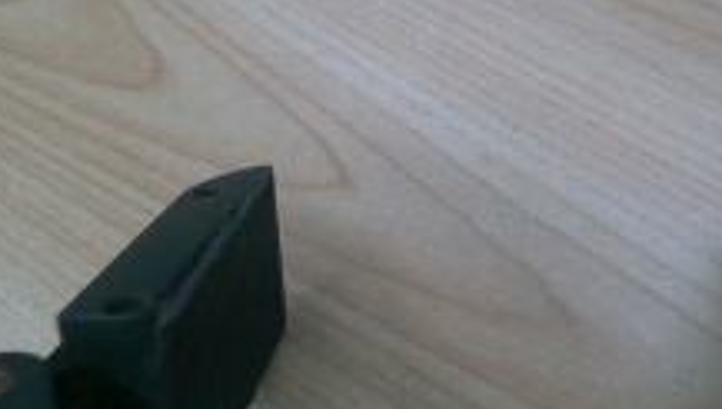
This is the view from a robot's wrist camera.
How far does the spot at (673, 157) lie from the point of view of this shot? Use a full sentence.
In this image, the depth of the spot at (673, 157) is roughly 111 mm.
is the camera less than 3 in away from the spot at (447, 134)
No
